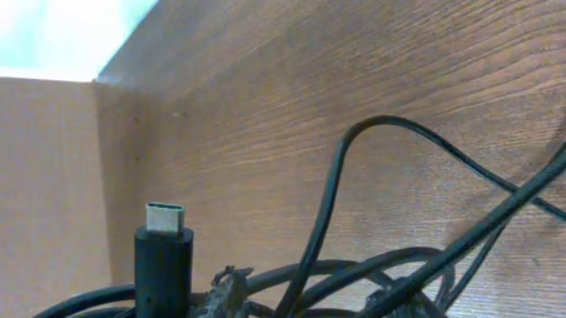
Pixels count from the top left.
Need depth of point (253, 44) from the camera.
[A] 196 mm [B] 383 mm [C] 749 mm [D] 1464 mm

B

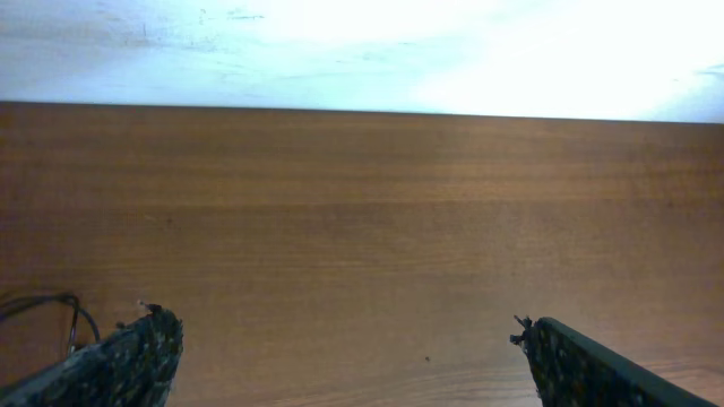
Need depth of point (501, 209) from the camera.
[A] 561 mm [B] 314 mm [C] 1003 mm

A

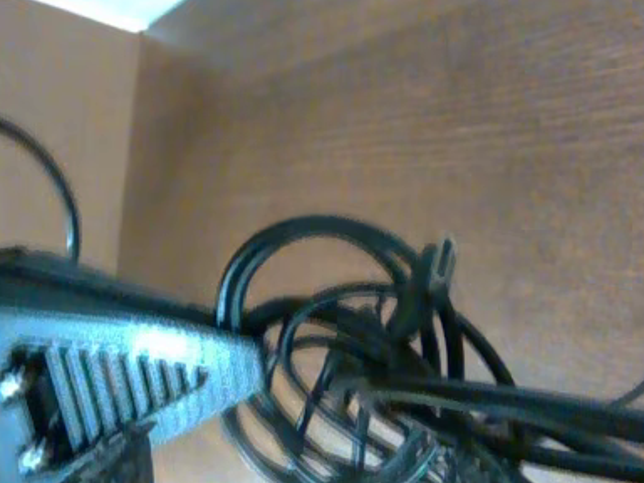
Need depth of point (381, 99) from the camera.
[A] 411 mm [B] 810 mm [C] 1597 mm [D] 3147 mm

A

